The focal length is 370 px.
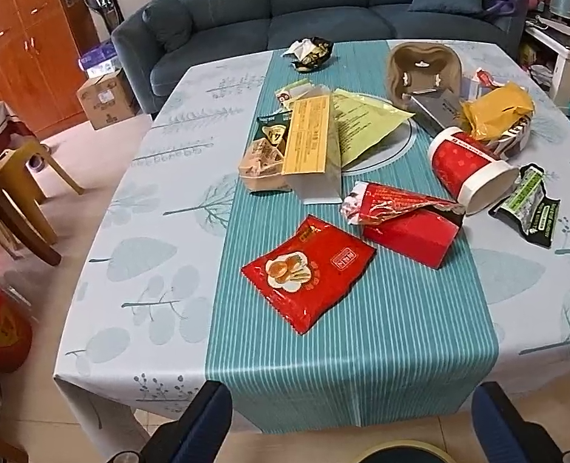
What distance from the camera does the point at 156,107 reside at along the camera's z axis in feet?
7.22

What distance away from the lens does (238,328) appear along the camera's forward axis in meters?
0.35

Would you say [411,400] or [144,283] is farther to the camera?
[144,283]

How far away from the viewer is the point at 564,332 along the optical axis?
26.5 centimetres

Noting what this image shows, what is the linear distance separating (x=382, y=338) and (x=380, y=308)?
32 millimetres

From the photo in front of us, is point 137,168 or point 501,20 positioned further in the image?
point 501,20

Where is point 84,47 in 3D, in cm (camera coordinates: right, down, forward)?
(-171.2, -155.5, 249.8)

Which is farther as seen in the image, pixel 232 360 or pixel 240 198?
pixel 240 198

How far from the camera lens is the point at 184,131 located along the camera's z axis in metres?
0.64

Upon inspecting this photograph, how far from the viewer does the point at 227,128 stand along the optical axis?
61.7 centimetres

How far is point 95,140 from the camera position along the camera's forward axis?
2.59 metres

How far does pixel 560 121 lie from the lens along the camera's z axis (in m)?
0.50

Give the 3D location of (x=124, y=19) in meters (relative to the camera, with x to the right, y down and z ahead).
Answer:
(-1.461, -1.860, 2.653)

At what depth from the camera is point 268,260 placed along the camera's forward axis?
0.37m

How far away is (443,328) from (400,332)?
4.0cm

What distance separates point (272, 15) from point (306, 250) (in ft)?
8.31

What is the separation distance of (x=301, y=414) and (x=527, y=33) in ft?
8.54

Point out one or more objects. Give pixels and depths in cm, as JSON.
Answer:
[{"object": "yellow bag", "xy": [497, 110], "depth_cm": 42.2}, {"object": "brown moulded tray", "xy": [424, 68], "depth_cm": 54.7}, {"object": "small dark wrapper", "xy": [314, 56], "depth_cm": 70.2}, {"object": "green-black wrapper", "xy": [530, 207], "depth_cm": 35.8}, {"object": "red snack packet", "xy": [307, 272], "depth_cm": 35.5}, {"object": "torn wrapper", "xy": [383, 202], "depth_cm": 35.0}]
